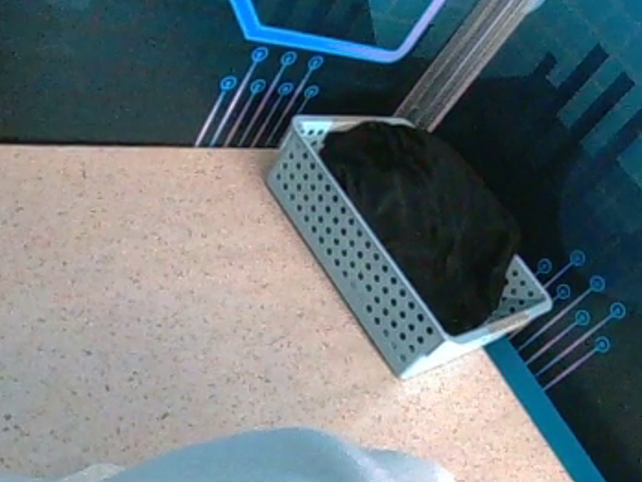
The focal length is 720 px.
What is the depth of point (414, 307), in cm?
66.9
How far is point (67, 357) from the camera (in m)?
0.524
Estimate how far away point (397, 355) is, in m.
0.698
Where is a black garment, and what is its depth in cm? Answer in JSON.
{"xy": [430, 209], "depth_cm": 78.1}
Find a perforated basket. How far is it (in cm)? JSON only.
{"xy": [403, 327], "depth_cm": 68.4}
